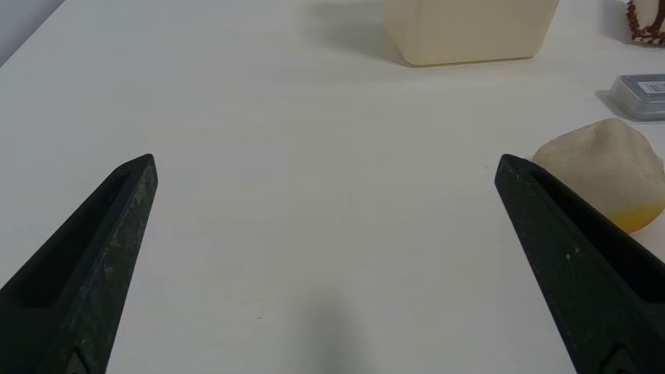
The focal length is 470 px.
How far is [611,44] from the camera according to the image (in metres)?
0.405

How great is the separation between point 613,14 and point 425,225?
33.6 centimetres

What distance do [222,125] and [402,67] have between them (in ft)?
0.500

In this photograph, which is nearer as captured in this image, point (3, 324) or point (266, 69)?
point (3, 324)

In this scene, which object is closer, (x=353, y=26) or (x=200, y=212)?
(x=200, y=212)

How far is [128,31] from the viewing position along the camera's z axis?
42.5 centimetres

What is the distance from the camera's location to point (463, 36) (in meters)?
0.357

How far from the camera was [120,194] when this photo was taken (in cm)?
9.8

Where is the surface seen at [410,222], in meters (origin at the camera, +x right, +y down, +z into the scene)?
(0.041, 0.019, 0.256)

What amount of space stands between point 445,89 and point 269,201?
0.168 metres

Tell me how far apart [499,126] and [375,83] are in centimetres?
9.6

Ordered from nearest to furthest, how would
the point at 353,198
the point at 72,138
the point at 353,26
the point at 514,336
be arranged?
the point at 514,336 < the point at 353,198 < the point at 72,138 < the point at 353,26

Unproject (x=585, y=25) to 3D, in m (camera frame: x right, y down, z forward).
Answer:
(0.223, -0.143, 0.430)

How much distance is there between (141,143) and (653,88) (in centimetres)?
34.3

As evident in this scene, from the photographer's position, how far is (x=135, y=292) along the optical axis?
0.720 ft

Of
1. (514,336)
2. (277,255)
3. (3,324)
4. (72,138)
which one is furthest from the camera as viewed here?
(72,138)

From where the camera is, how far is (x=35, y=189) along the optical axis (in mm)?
269

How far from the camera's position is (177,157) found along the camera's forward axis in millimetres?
293

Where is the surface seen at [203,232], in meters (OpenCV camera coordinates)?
(-0.070, 0.025, 0.248)

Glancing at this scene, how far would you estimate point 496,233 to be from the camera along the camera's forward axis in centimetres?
25.1

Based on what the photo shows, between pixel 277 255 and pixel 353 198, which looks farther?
pixel 353 198

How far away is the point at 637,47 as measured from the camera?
0.401 m

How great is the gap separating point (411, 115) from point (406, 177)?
6.4 cm
